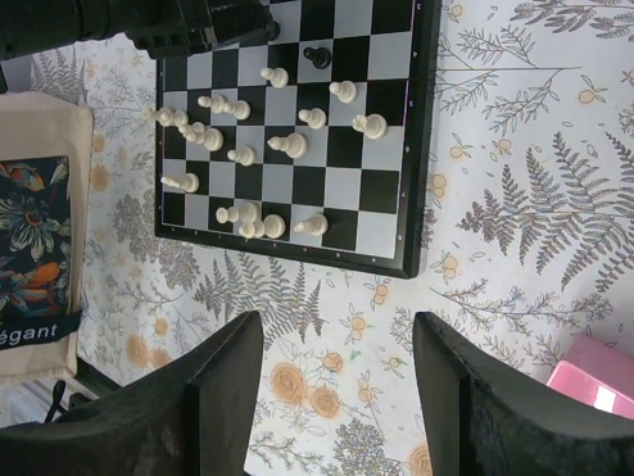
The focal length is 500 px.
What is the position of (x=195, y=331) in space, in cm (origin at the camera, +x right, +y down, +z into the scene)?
(-12.5, 9.7, 52.2)

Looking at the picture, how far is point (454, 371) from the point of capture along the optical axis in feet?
0.312

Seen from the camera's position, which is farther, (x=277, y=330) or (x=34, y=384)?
(x=34, y=384)

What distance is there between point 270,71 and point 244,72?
4.6 cm

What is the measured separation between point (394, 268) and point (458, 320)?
60 mm

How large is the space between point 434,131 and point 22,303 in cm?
48.7

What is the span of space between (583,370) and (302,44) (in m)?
0.307

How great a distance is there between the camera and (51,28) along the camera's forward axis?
0.276m

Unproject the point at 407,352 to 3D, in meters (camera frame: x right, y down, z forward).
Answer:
(0.071, 0.090, 0.390)

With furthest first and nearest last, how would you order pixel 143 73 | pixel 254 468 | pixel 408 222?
pixel 143 73 → pixel 254 468 → pixel 408 222

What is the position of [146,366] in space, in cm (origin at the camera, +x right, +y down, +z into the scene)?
(-19.3, 14.6, 57.2)

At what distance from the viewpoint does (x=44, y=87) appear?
640 mm

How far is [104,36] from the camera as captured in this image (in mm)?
309

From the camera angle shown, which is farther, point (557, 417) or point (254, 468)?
point (254, 468)

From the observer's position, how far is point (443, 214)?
36.6 centimetres

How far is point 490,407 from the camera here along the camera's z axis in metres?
0.076

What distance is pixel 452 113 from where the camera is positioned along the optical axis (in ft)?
1.173

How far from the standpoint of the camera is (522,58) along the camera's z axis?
1.078ft

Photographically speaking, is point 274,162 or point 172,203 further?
point 172,203

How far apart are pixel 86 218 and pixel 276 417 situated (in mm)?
335

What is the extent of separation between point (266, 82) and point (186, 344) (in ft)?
0.919

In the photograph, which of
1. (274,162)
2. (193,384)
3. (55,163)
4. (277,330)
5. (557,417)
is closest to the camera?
(557,417)

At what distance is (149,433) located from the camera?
2.63 inches
